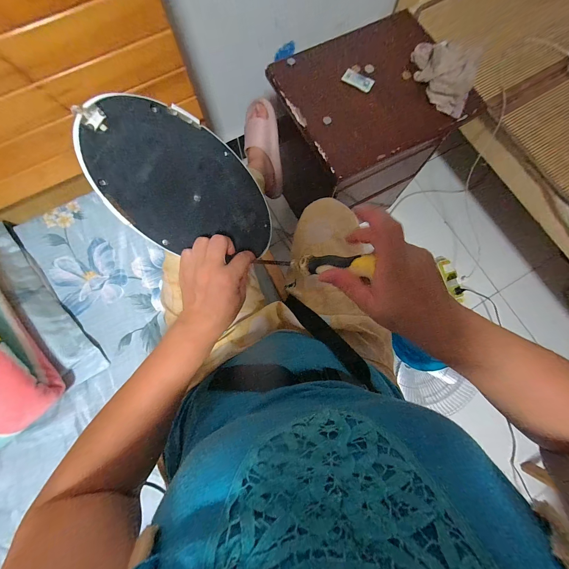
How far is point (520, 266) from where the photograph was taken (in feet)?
3.01

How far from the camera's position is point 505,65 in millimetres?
686

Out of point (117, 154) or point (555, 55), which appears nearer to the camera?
point (117, 154)

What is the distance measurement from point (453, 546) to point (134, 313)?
0.61m

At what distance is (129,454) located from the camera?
0.25m

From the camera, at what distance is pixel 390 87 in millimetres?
587

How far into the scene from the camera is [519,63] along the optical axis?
2.224 feet

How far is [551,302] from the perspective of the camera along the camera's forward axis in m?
0.91

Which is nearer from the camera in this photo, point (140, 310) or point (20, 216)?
point (140, 310)

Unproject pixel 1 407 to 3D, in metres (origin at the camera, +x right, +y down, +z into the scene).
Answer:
(-0.466, 0.202, 0.428)

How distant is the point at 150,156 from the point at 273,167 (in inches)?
19.77

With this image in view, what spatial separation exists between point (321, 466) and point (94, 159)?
12.97 inches

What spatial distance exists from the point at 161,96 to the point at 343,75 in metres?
0.40

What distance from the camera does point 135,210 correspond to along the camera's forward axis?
28.2cm

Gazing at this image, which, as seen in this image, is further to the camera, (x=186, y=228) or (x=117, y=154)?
(x=186, y=228)

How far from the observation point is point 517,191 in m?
0.72

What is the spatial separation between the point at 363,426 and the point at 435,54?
0.72 metres

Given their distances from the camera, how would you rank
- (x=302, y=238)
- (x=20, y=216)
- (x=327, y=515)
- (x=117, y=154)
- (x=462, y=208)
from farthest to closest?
(x=462, y=208), (x=20, y=216), (x=302, y=238), (x=117, y=154), (x=327, y=515)

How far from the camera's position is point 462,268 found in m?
1.00

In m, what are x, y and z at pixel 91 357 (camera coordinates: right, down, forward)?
(-0.402, 0.151, 0.542)

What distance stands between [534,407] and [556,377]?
0.04 metres

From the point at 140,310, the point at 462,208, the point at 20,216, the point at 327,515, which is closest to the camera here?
the point at 327,515

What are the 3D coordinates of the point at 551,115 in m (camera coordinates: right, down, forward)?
(0.790, -0.500, 0.770)
